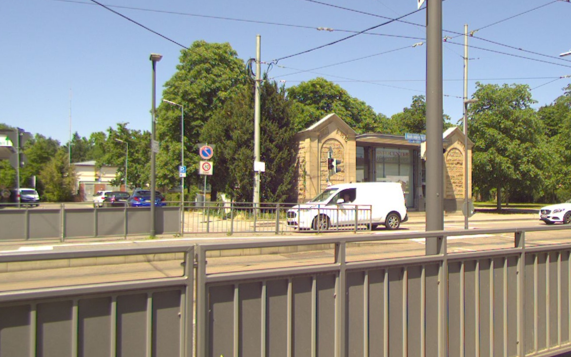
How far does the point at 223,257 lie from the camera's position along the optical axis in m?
10.2

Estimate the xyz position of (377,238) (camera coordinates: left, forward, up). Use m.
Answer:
(-2.63, 13.12, -1.65)

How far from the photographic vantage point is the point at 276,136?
80.1ft

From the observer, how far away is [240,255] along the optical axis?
35.0 feet

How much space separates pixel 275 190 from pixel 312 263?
15139 mm

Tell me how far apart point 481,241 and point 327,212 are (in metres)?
4.87

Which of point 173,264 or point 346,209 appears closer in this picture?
point 173,264

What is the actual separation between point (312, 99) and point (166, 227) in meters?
34.0

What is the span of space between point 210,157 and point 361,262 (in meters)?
17.3

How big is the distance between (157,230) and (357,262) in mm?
6060

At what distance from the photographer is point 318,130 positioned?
2453cm

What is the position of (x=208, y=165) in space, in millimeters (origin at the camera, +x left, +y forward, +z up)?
(3556, 22271, 610)

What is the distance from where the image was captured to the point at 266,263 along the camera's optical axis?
9417 mm

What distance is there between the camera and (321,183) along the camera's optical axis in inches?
965

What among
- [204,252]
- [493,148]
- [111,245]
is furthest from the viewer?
[493,148]

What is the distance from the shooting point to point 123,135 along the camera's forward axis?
60.6 metres

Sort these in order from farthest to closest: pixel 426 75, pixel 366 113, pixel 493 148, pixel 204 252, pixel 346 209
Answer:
pixel 366 113, pixel 493 148, pixel 346 209, pixel 204 252, pixel 426 75

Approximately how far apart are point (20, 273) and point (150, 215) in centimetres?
426

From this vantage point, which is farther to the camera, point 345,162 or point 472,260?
point 345,162

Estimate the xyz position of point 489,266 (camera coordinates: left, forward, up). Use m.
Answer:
(-3.90, 8.55, -1.63)

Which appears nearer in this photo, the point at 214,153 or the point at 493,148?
the point at 214,153

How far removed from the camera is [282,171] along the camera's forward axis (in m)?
24.7

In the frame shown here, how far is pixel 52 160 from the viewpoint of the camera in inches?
2603
